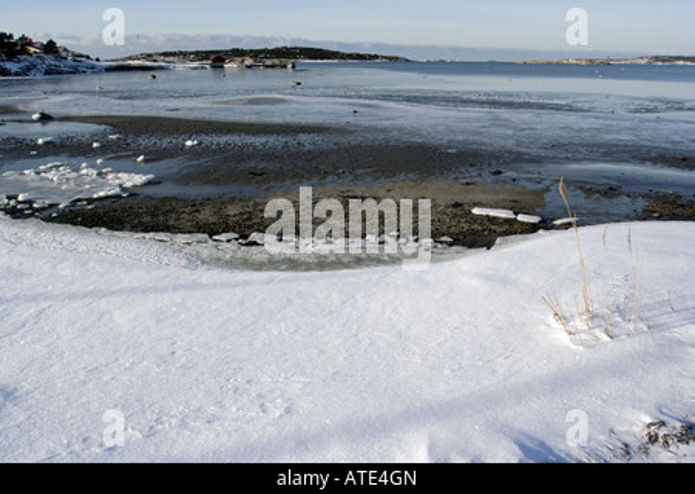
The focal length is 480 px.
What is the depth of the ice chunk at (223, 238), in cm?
676.6
